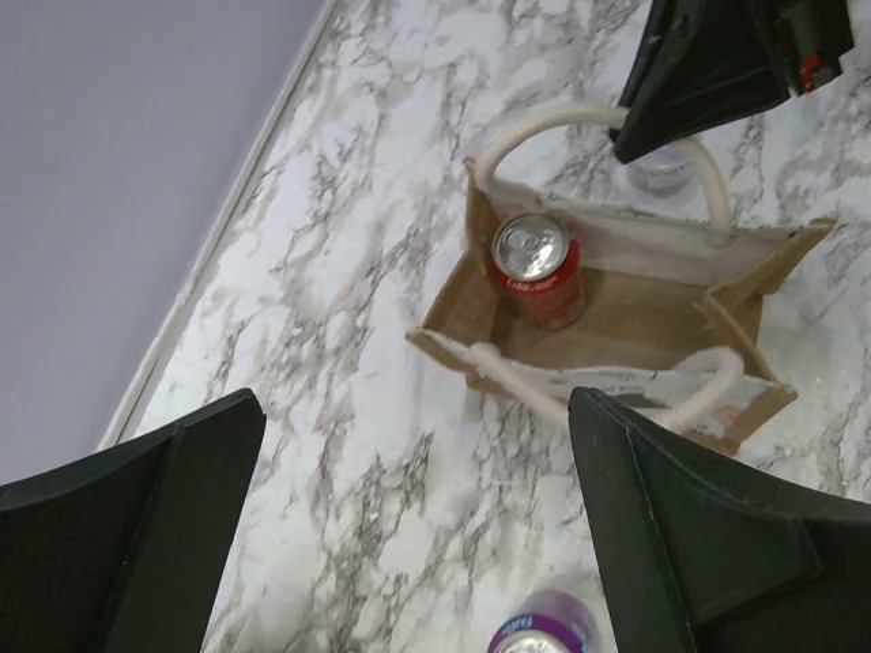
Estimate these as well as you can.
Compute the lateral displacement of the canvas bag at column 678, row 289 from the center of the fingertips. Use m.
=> I'd say 0.209 m right.
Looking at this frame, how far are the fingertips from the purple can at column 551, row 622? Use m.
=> It measures 0.242 m.
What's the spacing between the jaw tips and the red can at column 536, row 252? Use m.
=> About 0.249 m from the red can at column 536, row 252.
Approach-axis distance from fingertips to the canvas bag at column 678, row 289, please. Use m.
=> Still 0.232 m.
